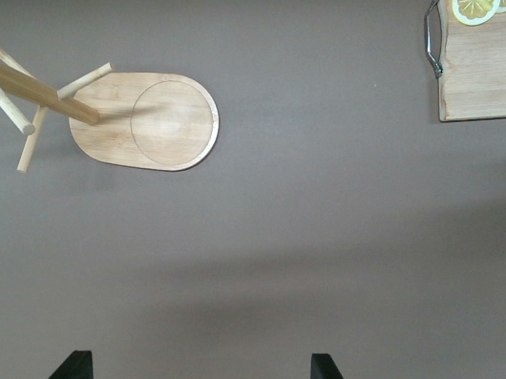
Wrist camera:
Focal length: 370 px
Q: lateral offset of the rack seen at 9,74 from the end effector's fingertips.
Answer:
0.184m to the left
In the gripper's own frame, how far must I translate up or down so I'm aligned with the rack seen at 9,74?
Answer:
0.177m up
